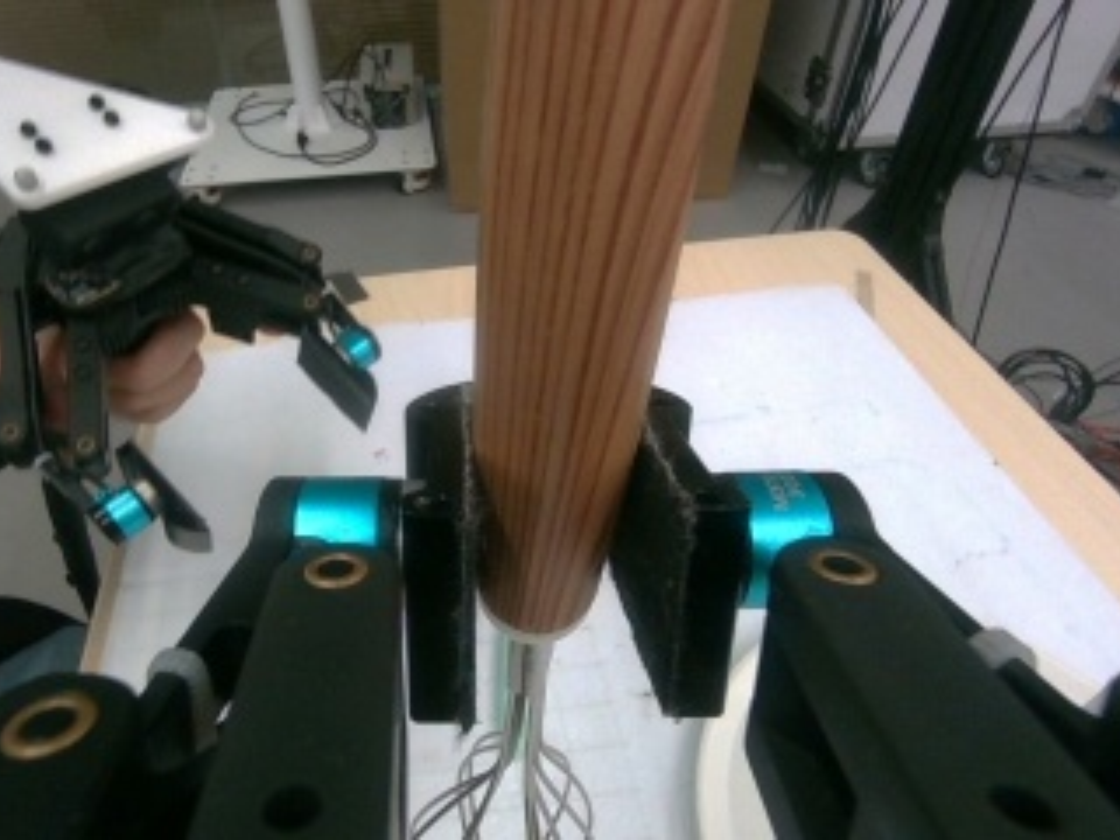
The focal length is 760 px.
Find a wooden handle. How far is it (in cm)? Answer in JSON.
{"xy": [603, 64], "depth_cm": 5.8}
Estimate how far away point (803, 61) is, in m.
2.034
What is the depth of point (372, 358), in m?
0.286
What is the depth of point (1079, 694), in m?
0.328
